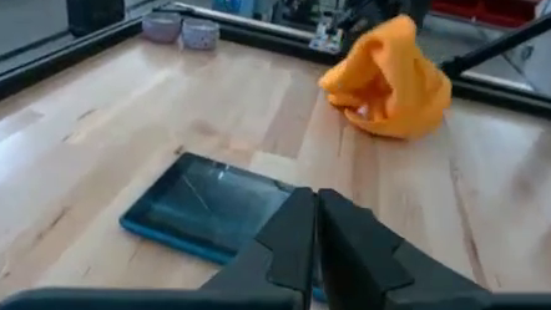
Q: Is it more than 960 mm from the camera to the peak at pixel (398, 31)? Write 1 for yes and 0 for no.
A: 0
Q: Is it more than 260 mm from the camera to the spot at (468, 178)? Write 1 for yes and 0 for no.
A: 1
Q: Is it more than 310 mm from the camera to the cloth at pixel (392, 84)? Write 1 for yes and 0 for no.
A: 1
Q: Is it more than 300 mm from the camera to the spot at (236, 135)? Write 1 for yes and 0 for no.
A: 1
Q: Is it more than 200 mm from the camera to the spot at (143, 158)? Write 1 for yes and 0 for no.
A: 1
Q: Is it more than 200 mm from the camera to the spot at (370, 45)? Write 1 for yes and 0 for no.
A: 1
